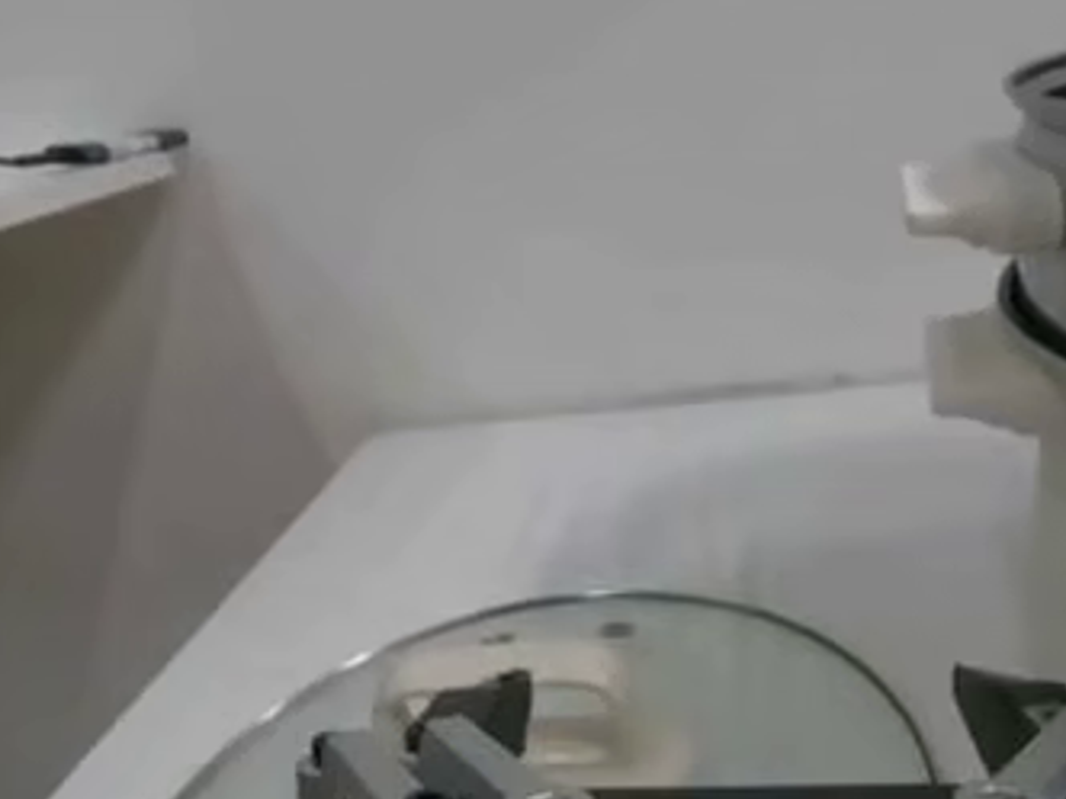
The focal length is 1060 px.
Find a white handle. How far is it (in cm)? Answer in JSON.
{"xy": [984, 203], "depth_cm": 30.9}
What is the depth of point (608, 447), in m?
0.664
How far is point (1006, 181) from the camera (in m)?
0.312
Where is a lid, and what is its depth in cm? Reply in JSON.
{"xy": [691, 691], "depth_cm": 41.9}
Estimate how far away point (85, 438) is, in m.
0.765
